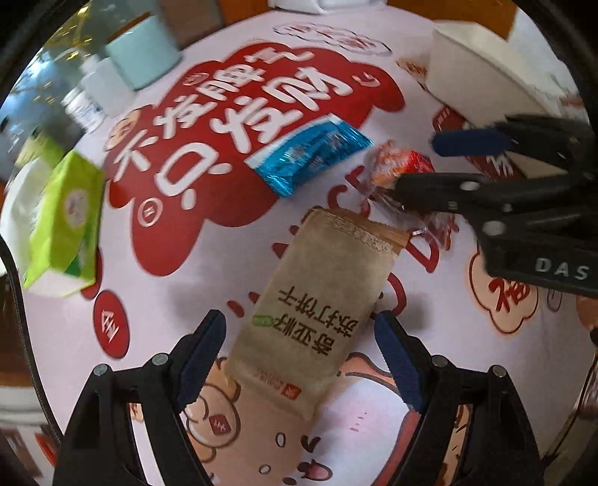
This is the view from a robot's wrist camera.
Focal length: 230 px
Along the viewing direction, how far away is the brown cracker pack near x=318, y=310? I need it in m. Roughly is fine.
~0.12 m
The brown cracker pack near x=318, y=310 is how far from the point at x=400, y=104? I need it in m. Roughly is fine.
~0.20 m
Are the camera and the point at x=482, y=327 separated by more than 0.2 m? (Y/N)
N
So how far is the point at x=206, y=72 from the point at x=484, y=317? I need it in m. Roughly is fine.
~0.41 m
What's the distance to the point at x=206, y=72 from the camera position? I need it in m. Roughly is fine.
~0.23 m
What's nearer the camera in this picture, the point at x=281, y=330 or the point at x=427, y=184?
The point at x=427, y=184
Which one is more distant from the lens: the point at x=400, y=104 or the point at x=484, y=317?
The point at x=400, y=104
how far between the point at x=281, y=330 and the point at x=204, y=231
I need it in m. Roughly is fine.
~0.09 m
